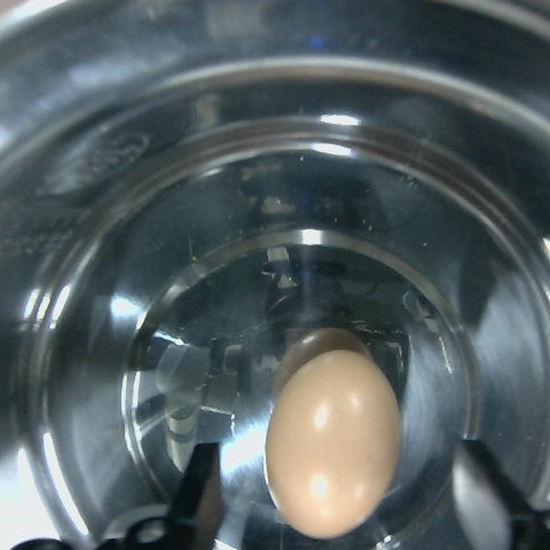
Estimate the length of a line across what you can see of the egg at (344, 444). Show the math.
Physical size ≈ 4.2 cm
Opposite edges: (266, 444), (400, 444)
Apparent size = 400 - 266 = 134 px
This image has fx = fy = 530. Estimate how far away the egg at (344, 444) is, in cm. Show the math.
Distance = focal length * physical size / apparent size = 530 * 4.2 / 134 = 16.6 cm
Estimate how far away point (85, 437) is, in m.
0.19
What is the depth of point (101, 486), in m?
0.19
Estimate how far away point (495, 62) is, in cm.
10.7
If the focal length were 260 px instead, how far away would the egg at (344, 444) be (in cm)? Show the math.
Distance = focal length * physical size / apparent size = 260 * 4.2 / 134 = 8.1 cm
